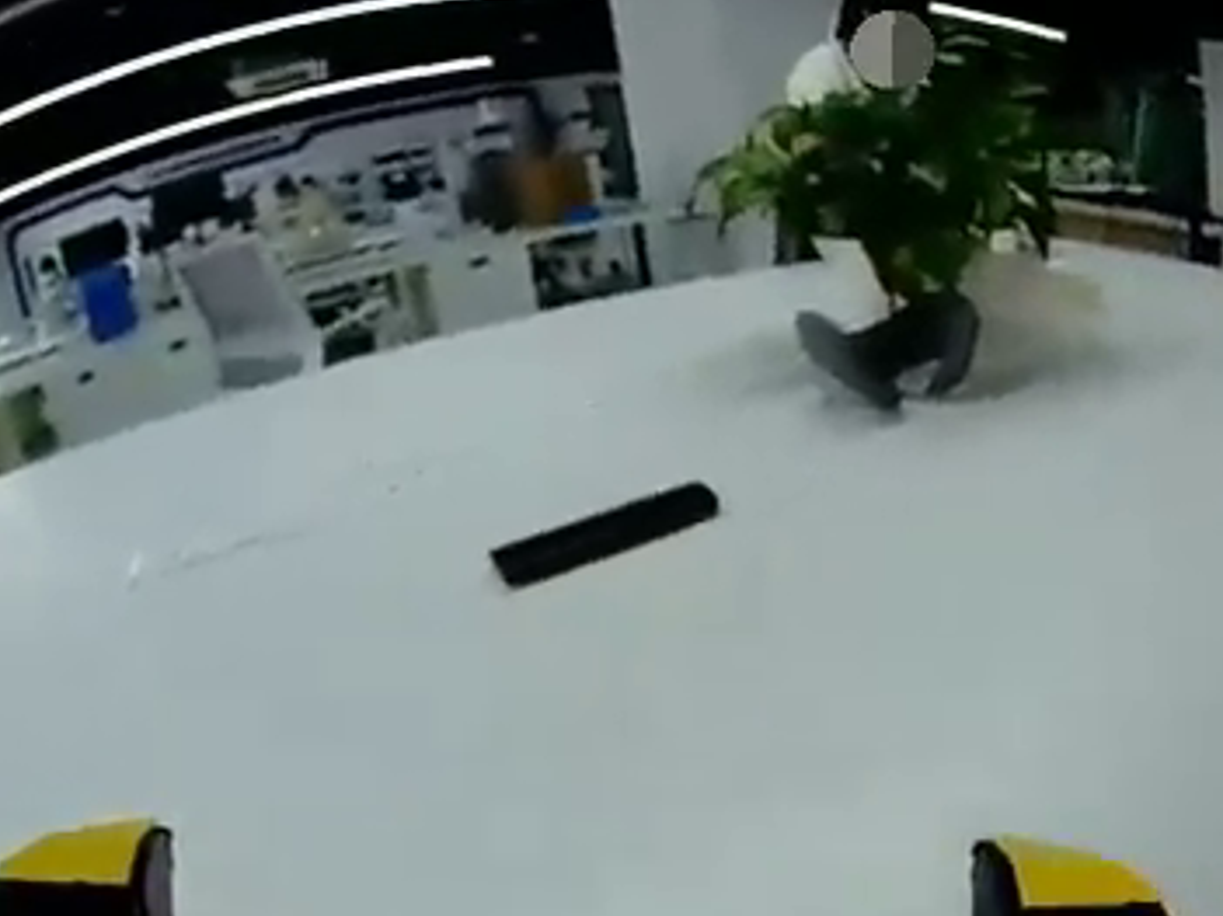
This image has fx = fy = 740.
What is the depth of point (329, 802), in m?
0.29
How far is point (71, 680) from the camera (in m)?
0.39
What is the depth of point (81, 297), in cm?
260.8
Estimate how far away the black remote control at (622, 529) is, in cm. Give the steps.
Physical size ≈ 15.2 cm
Endpoints: (495, 573), (716, 497)
Size in pixels = √((716 − 495)² + (573 − 497)²) = 234 px
Distance from the camera = focal length × physical size / size in pixels = 740 × 15.2 / 234 = 48.1 cm
